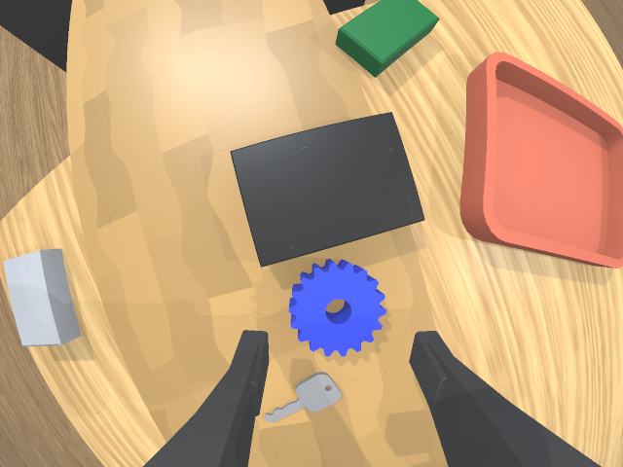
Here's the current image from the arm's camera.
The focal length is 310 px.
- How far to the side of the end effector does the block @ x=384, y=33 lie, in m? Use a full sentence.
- To line the gripper up with the block @ x=384, y=33, it needs to move 0.031 metres to the right.
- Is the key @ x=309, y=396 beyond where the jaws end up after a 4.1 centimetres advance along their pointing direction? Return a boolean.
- false
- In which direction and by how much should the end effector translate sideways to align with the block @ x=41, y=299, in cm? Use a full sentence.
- The arm's lateral step to align the jaws with the block @ x=41, y=299 is 18.4 centimetres to the left.
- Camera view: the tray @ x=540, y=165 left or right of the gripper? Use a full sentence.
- The side of the gripper that the tray @ x=540, y=165 is on is the right.
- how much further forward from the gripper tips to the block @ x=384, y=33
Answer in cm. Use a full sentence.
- To be level with the block @ x=384, y=33, the gripper must still advance 6.5 centimetres.
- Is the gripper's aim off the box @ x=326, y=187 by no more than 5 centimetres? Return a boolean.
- false
